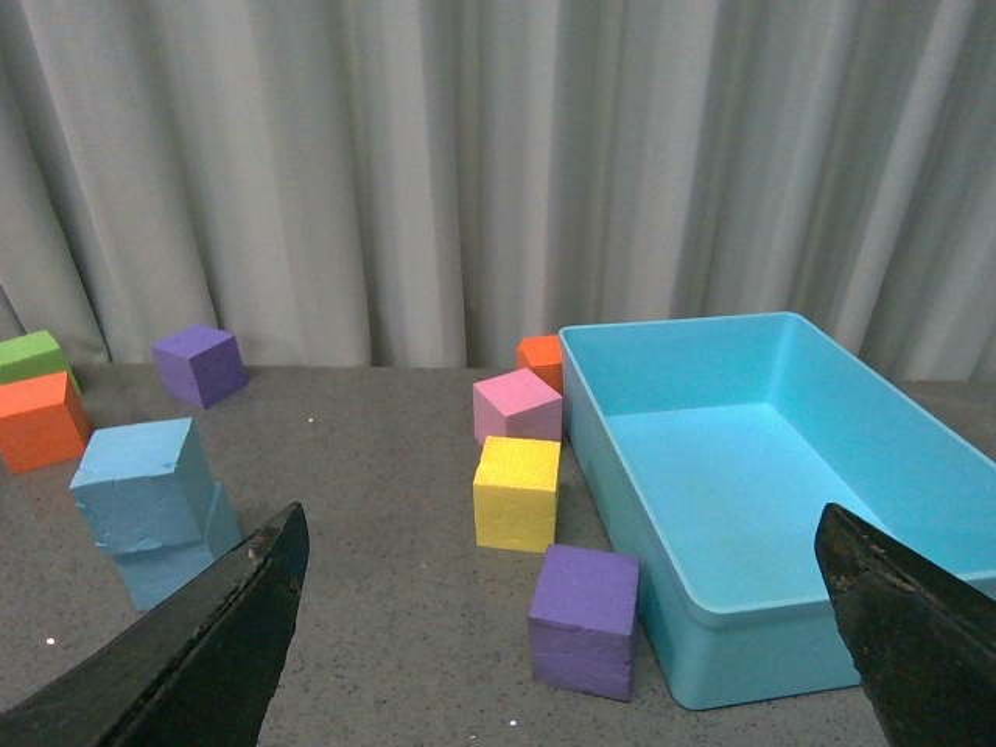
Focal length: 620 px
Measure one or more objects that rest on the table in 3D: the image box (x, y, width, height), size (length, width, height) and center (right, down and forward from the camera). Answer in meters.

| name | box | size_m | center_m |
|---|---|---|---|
| purple cube | [529, 545, 111, 155] | [0.059, 0.056, 0.063] | [0.052, 0.153, 0.373] |

